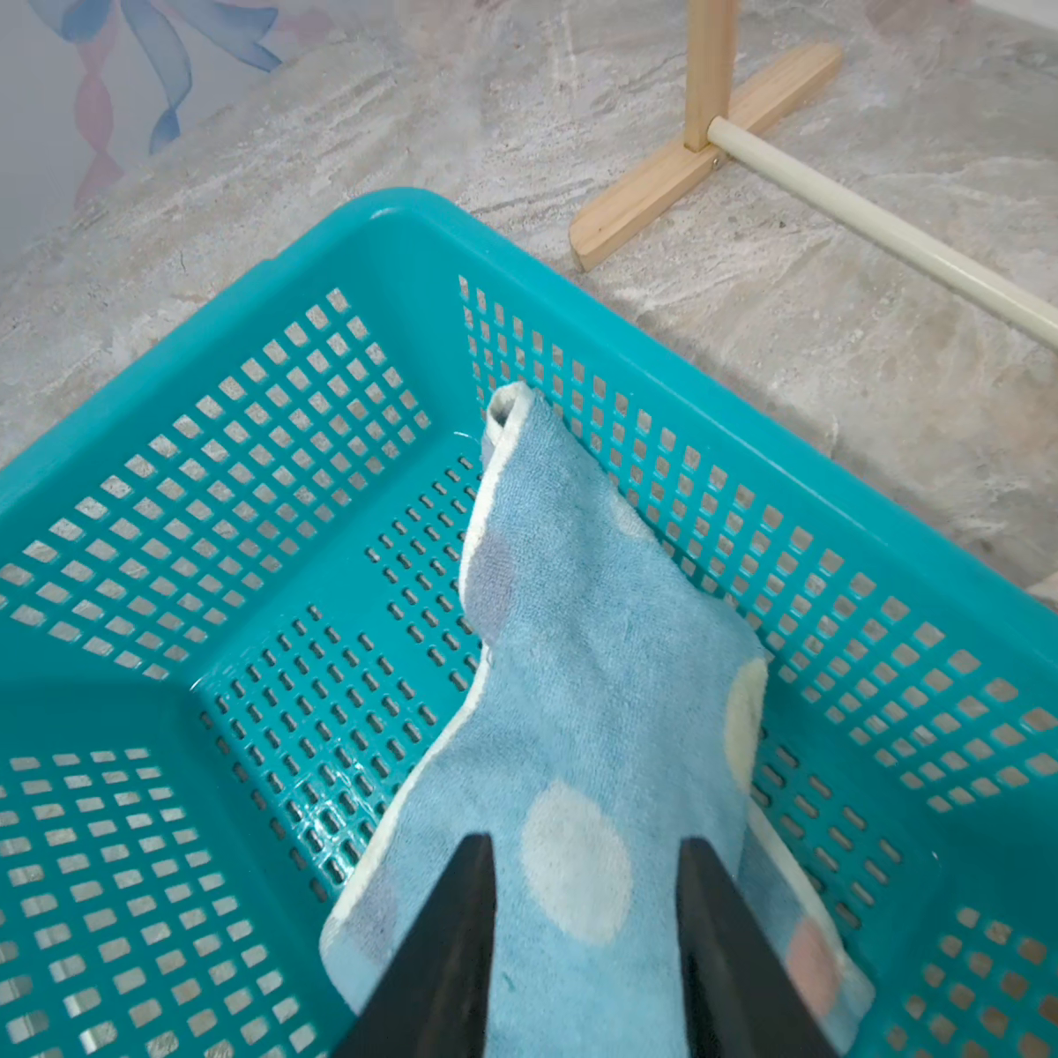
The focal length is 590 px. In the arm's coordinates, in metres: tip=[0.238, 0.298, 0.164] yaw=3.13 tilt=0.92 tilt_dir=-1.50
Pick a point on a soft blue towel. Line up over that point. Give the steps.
Soft blue towel: at (593, 755)
Where the gripper would land: (634, 854)
Gap right in the picture ≈ -0.012 m
Gap up in the picture ≈ 0.026 m
Picture right, in the arm's axes = (cos(yaw), sin(yaw)) = (cos(3.13), sin(3.13)) = (-1.000, 0.012)
Picture up, in the arm's axes = (-sin(yaw), cos(yaw)) = (-0.012, -1.000)
Move = gap right * picture right + gap up * picture up = -0.012 * (-1.000, 0.012) + 0.026 * (-0.012, -1.000) = (0.012, -0.026) m
Target = tip + move = (0.238, 0.298) + (0.012, -0.026) = (0.250, 0.272) m
Length of the move = sqrt(0.012^2 + (-0.026)^2) = 0.029 m
Lined up already (within 0.02 m)? 0.029 >= 0.02, so no
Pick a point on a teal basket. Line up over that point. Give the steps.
Teal basket: at (122, 707)
Where the gripper would land: (634, 854)
Gap right in the picture ≈ -0.219 m
Gap up in the picture ≈ 0.048 m
Picture right, in the arm's axes = (cos(yaw), sin(yaw)) = (cos(3.13), sin(3.13)) = (-1.000, 0.012)
Picture up, in the arm's axes = (-sin(yaw), cos(yaw)) = (-0.012, -1.000)
Move = gap right * picture right + gap up * picture up = -0.219 * (-1.000, 0.012) + 0.048 * (-0.012, -1.000) = (0.218, -0.051) m
Target = tip + move = (0.238, 0.298) + (0.218, -0.051) = (0.456, 0.247) m
Length of the move = sqrt(0.218^2 + (-0.051)^2) = 0.224 m
Lined up already (within 0.02 m)? 0.224 >= 0.02, so no
